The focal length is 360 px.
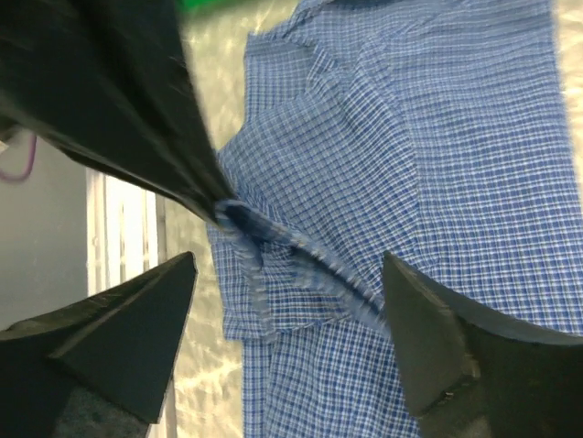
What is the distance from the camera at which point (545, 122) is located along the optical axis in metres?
0.277

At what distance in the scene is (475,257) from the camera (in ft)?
0.885

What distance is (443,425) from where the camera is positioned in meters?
0.082

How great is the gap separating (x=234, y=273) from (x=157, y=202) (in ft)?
0.409

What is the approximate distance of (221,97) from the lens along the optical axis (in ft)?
1.225

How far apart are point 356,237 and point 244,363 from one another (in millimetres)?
150

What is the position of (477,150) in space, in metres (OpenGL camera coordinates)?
(0.149, 0.055, -0.283)

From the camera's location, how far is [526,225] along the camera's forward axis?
0.869ft

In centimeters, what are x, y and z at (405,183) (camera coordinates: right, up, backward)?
(9.2, 2.8, -28.6)

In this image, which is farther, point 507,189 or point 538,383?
point 507,189

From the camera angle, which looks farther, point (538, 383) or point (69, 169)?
point (69, 169)

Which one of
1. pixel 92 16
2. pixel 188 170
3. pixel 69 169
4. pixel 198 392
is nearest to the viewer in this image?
pixel 92 16

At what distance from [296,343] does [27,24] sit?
28.3 centimetres

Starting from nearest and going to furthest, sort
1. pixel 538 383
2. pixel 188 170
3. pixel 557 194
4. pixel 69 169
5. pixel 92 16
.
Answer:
pixel 538 383 → pixel 92 16 → pixel 188 170 → pixel 557 194 → pixel 69 169

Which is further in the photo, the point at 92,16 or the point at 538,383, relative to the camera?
the point at 92,16

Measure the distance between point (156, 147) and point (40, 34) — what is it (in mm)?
48

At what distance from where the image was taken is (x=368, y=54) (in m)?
0.316

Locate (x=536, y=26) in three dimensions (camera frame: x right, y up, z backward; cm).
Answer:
(20.3, 15.9, -28.9)

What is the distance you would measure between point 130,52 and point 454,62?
28.3 centimetres

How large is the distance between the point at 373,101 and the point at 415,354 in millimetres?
253

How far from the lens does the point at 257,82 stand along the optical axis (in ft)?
1.149

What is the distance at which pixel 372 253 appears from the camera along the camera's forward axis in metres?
0.290

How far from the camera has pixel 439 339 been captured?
83mm
